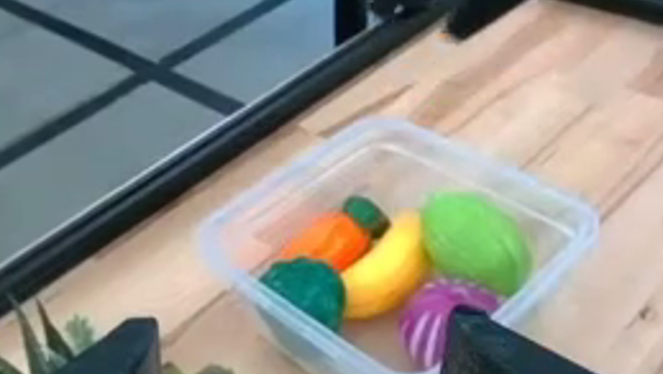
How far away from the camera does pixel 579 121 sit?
2.145ft

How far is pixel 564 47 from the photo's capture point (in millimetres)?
741

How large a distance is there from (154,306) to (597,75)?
1.334 ft

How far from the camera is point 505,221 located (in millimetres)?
487

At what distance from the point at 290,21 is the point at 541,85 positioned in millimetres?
1975

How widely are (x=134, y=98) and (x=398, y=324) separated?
192.5 cm

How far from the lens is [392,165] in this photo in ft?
1.94

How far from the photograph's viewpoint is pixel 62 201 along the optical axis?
6.381 ft

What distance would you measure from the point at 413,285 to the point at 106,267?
206 mm

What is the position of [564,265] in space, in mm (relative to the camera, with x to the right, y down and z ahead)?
(116, 40, 440)

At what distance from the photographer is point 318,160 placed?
0.54 metres

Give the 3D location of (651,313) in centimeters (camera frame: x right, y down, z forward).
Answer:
(18.0, 7.3, 50.1)

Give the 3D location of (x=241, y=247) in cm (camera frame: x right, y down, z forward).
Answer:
(-5.8, 3.8, 51.9)

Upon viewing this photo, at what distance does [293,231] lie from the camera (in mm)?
565

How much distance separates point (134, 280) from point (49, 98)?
1.93m

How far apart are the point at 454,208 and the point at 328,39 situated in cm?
206.4

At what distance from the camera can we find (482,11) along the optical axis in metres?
0.37

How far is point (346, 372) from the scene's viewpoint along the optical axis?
1.316 feet
